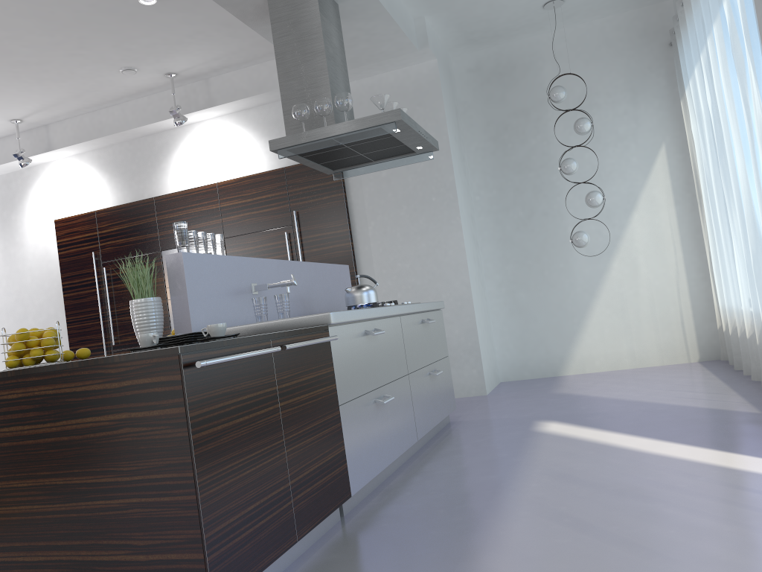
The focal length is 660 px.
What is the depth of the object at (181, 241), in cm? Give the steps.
Endpoints: (181, 228), (182, 252)
Real span ≈ 11.8 cm
Span in the image = √((182 - 181)² + (252 - 228)²) = 24 px
Depth = focal length × real span / span in the image = 660 × 11.8 / 24 = 324.5 cm
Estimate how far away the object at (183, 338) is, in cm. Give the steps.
Endpoints: (158, 343), (209, 337)
Real span ≈ 22.6 cm
Span in the image = √((209 - 158)² + (343 - 337)²) = 51 px
Depth = focal length × real span / span in the image = 660 × 22.6 / 51 = 292.5 cm
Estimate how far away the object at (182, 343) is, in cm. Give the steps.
Endpoints: (165, 345), (201, 340)
Real span ≈ 16.0 cm
Span in the image = √((201 - 165)² + (345 - 340)²) = 36 px
Depth = focal length × real span / span in the image = 660 × 16.0 / 36 = 293.3 cm
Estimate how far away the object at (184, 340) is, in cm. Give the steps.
Endpoints: (157, 344), (212, 338)
Real span ≈ 24.1 cm
Span in the image = √((212 - 157)² + (344 - 338)²) = 55 px
Depth = focal length × real span / span in the image = 660 × 24.1 / 55 = 289.2 cm
